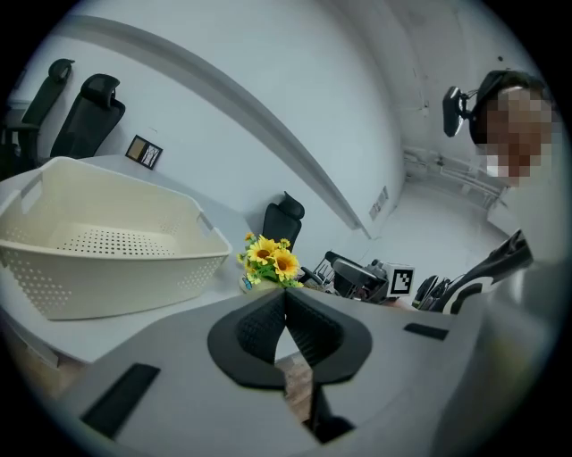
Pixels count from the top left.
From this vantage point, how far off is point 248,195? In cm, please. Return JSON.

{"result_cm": 103.9}

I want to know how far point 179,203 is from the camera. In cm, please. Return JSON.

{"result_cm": 30.7}

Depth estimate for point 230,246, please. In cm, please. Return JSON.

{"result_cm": 25.1}

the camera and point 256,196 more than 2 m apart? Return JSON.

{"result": false}

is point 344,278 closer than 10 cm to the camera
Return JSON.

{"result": false}

